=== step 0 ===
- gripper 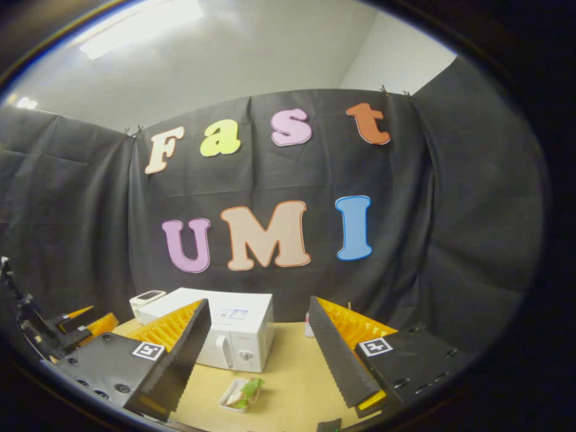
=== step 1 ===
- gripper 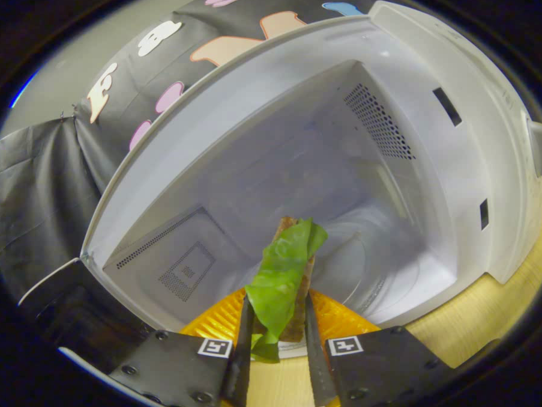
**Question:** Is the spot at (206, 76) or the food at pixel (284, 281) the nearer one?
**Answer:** spot at (206, 76)

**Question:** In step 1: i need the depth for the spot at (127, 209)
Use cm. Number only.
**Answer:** 10.3

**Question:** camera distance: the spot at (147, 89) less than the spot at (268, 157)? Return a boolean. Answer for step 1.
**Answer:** false

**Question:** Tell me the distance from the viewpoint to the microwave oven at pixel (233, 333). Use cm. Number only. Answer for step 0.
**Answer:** 41.9

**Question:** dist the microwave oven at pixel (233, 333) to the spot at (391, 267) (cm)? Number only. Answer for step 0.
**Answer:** 73.9

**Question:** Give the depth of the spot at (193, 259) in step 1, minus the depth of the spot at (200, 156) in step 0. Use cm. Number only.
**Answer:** -58.4

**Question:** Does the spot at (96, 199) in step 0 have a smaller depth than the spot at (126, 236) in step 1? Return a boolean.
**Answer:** false

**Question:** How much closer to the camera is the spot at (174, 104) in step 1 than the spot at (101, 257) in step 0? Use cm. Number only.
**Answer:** 58.6

